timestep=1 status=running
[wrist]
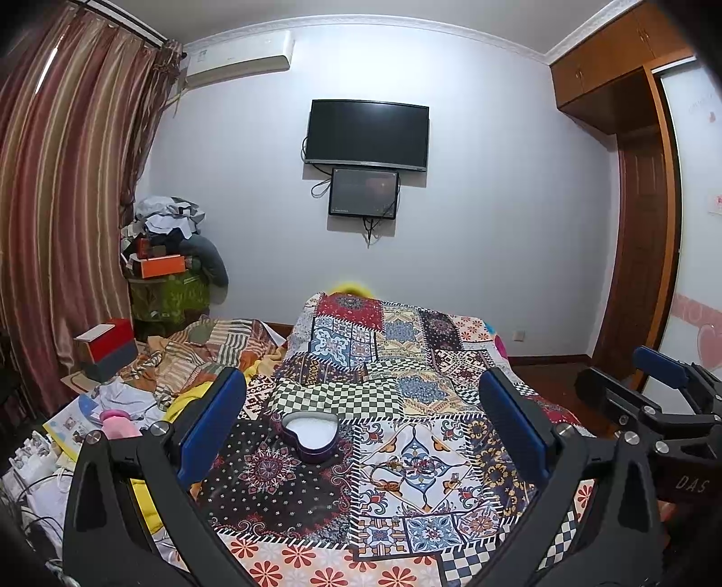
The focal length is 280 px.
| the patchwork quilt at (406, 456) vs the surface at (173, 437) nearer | the surface at (173, 437) |
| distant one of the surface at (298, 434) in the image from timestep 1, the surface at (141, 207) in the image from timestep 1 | the surface at (141, 207) in the image from timestep 1 |
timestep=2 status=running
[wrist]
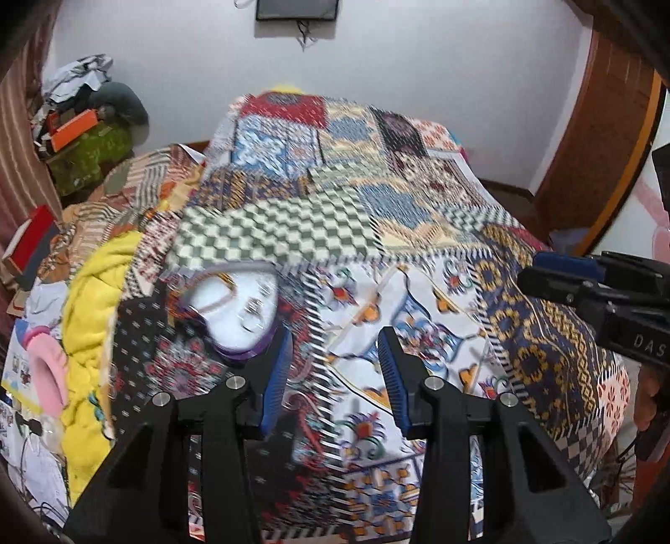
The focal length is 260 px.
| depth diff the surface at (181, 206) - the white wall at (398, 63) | -62.7 centimetres |
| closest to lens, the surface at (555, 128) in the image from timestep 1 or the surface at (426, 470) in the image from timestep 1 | the surface at (426, 470) in the image from timestep 1 |
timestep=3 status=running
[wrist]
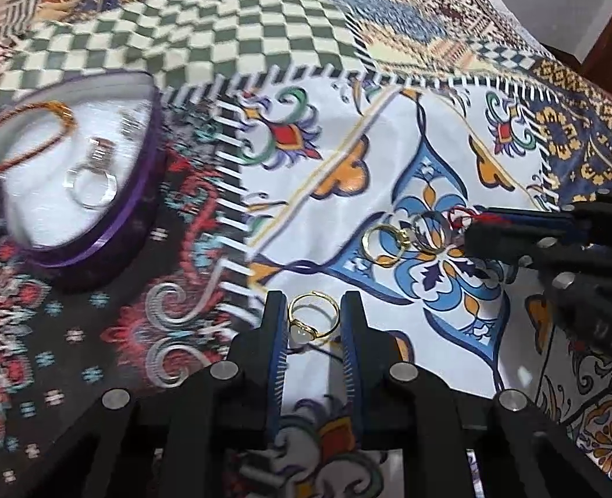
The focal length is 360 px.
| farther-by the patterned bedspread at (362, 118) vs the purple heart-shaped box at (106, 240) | 5.1 centimetres |
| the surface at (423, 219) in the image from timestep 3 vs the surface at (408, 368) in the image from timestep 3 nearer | the surface at (408, 368) in the image from timestep 3 |
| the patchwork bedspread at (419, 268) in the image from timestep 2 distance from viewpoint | 27.4 centimetres |
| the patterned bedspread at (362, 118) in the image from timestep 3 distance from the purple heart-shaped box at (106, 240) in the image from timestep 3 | 12.9 centimetres |
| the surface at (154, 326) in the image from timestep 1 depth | 140.0 centimetres |
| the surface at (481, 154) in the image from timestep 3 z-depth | 18.1 centimetres |
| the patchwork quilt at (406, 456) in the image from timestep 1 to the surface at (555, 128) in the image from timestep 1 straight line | 228.9 centimetres |
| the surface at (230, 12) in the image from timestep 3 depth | 19.3 centimetres |
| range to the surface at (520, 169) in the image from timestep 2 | 164.2 centimetres |
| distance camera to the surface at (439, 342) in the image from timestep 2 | 24.5 centimetres |
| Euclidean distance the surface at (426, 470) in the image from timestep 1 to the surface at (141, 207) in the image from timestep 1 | 200.6 centimetres |
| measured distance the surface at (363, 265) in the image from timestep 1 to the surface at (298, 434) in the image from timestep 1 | 138.8 centimetres |
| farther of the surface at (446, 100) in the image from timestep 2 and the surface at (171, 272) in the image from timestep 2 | the surface at (446, 100) in the image from timestep 2 |
